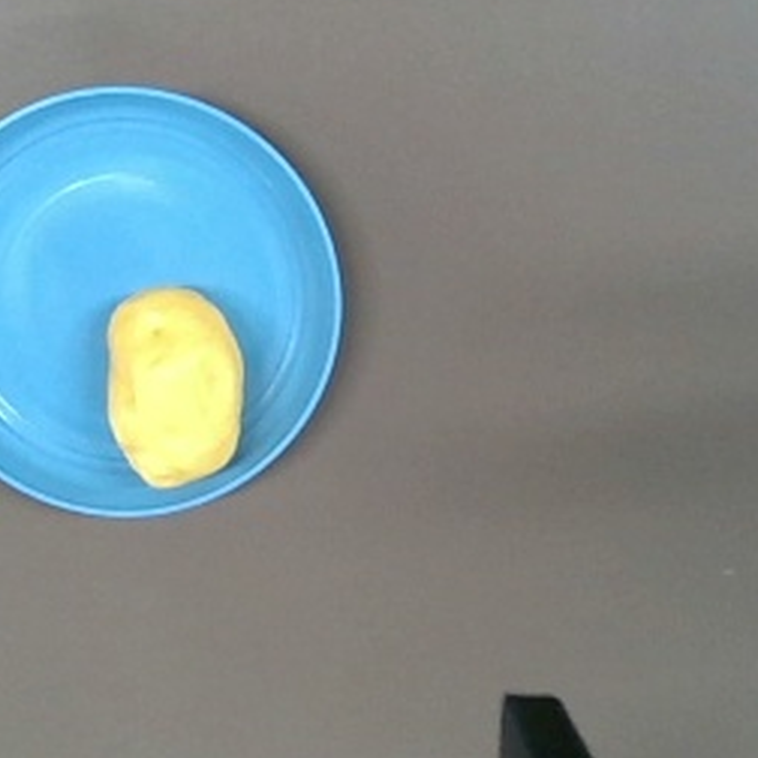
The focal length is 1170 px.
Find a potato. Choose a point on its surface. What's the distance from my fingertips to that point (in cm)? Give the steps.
Where the fingertips would meet: at (168, 717), depth ≈ 16.4 cm
Potato: at (172, 347), depth ≈ 51.1 cm
Forward = object depth - fingertip depth = 51.1 - 16.4 = 34.7 cm
Right of the fingertips ≈ -2.1 cm
Down from the fingertips ≈ -3.6 cm
Distance = sqrt(forward^2 + right^2 + down^2) = sqrt(34.7^2 + (-2.1)^2 + (-3.6)^2) = 34.9 cm
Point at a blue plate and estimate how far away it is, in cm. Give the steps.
Pixel: (100, 197)
Edges: (123, 88), (123, 515)
Size in pixels = 515 - 88 = 427 px
Real size ≈ 19.9 cm
Depth = focal length * real size / size in pixels = 1170 * 19.9 / 427 = 54.5 cm
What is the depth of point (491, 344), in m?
0.555
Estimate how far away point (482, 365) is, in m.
0.557
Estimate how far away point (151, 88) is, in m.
0.539
